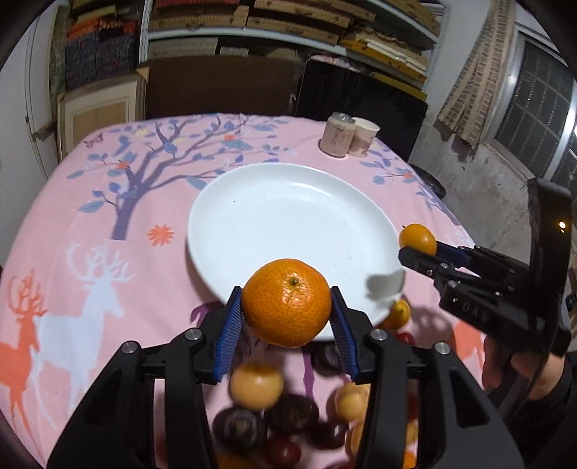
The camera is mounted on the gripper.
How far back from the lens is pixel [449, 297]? 0.107m
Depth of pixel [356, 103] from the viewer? 1.134m
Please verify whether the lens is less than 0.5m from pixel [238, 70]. No
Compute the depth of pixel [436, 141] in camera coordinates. 1.282m
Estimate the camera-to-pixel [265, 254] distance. 0.246m
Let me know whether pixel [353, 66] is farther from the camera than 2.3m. No
